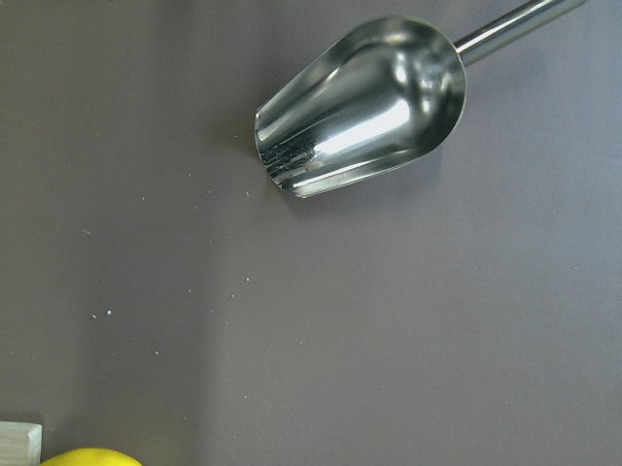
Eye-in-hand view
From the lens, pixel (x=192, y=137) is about 13.0 inches away.
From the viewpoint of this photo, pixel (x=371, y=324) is 13.4 inches away.
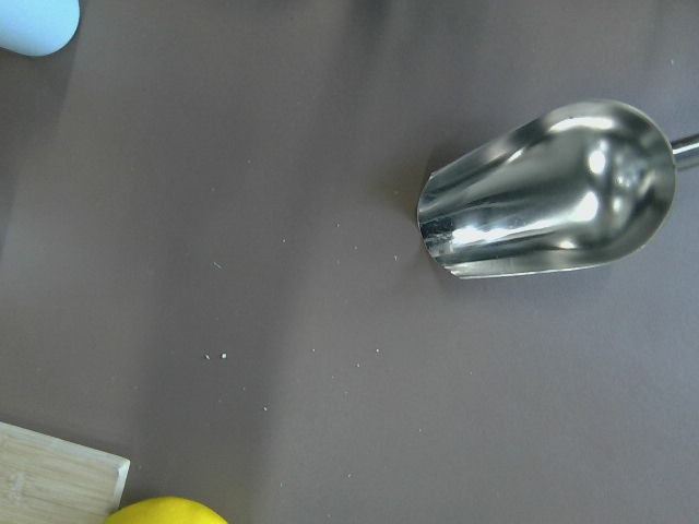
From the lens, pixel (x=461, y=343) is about 13.6 inches away.
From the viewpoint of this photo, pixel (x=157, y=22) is 13.1 inches away.
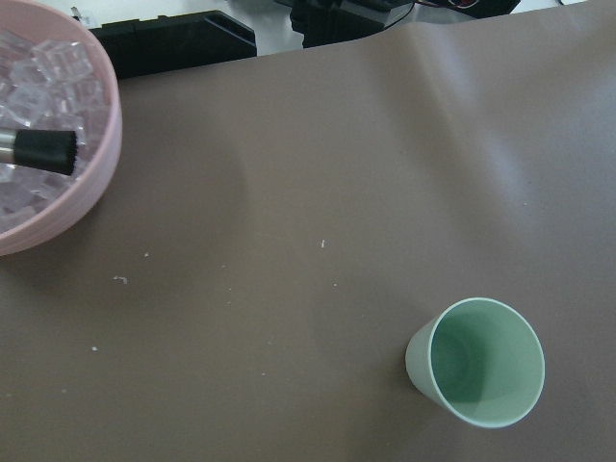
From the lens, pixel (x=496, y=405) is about 10.6 inches away.
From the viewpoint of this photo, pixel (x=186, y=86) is 14.1 inches away.
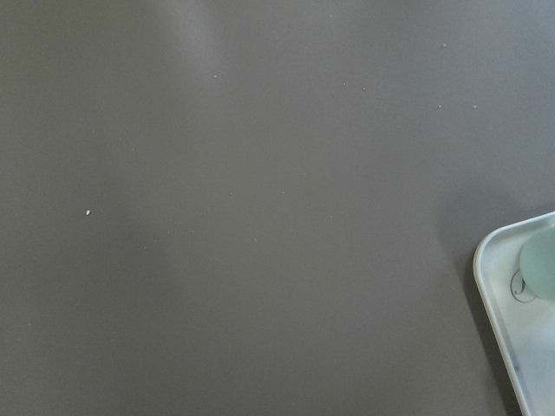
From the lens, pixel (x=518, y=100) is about 14.0 inches away.
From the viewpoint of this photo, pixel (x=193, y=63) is 13.3 inches away.
